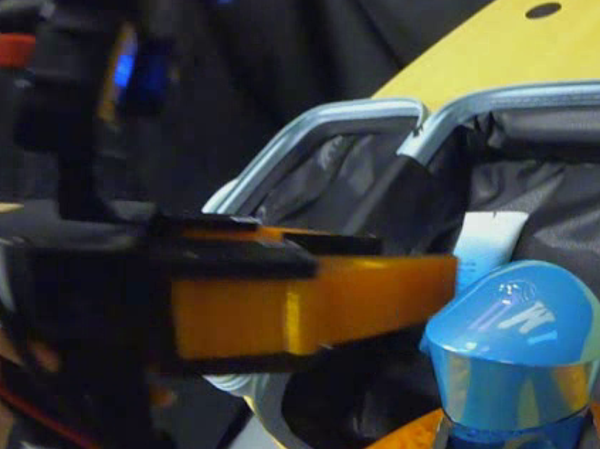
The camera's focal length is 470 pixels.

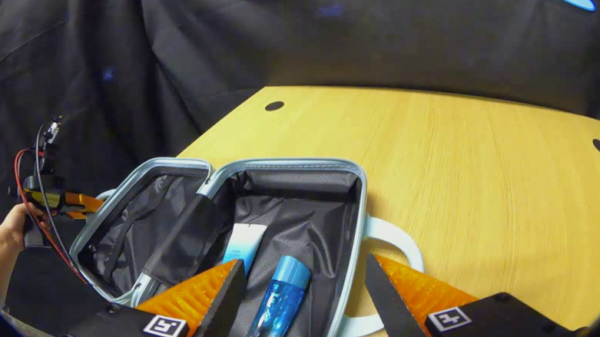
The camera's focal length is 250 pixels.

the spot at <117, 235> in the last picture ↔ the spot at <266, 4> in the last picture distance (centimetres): 70.8
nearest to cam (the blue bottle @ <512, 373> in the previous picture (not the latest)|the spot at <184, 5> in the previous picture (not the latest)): blue bottle @ <512, 373> in the previous picture (not the latest)
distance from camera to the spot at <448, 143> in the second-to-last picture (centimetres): 35.3
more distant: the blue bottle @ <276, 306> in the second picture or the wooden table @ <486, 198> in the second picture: wooden table
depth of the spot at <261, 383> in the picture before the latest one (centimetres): 27.0
